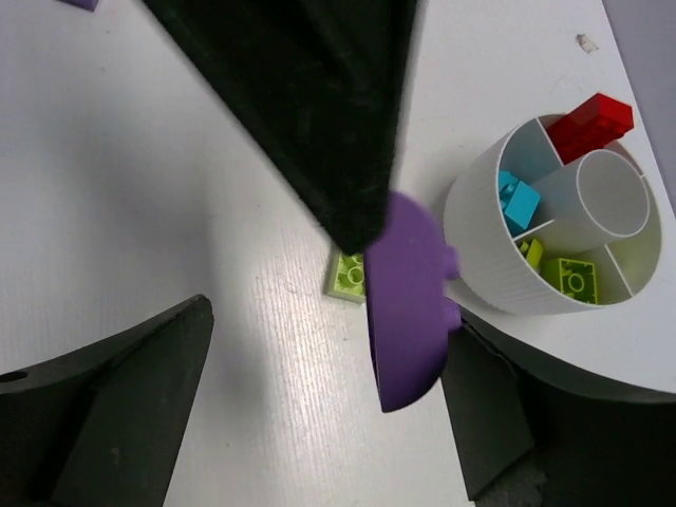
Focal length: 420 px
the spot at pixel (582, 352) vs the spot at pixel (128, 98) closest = The spot at pixel (128, 98)
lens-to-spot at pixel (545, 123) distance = 12 in
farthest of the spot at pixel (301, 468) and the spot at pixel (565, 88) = The spot at pixel (565, 88)
